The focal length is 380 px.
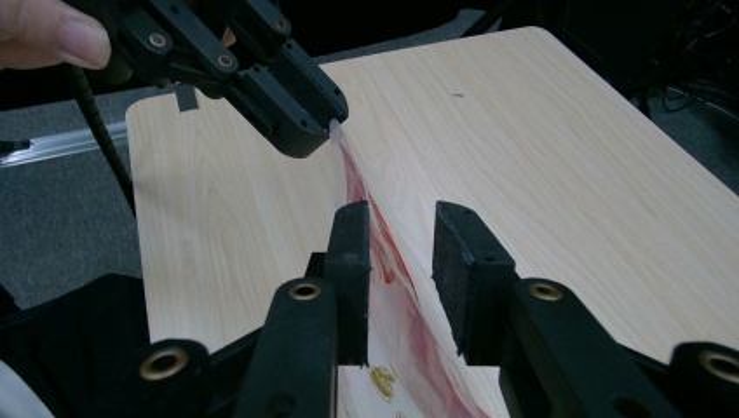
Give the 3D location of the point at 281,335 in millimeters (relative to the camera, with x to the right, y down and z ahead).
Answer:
(-14, 20, 59)

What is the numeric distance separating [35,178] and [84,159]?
0.13 metres

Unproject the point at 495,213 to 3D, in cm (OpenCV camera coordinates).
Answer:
(12.7, 0.5, 37.9)

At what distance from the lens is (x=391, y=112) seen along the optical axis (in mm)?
449

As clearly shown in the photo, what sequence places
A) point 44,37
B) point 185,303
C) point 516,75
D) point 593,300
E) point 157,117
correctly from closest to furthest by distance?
point 44,37 → point 185,303 → point 593,300 → point 157,117 → point 516,75

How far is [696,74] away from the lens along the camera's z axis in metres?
1.53

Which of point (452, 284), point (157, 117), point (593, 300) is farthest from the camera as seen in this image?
point (157, 117)

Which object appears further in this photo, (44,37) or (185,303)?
(185,303)

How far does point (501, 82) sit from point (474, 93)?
4.6 centimetres

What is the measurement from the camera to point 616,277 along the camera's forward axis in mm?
348

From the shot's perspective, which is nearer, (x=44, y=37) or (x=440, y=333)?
(x=44, y=37)

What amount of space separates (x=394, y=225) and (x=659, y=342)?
0.805 ft

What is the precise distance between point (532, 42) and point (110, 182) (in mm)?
1146

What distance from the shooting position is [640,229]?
0.38m

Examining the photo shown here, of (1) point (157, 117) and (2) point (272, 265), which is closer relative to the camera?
(2) point (272, 265)

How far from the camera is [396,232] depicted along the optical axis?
358 millimetres

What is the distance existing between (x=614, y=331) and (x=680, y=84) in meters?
1.71

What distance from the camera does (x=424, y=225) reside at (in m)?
0.36

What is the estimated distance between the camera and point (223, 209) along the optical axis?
358 millimetres

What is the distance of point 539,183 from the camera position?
15.91 inches

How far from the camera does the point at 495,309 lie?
7.8 centimetres

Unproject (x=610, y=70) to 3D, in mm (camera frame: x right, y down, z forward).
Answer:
(909, -519, 1412)

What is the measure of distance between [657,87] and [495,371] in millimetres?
1683
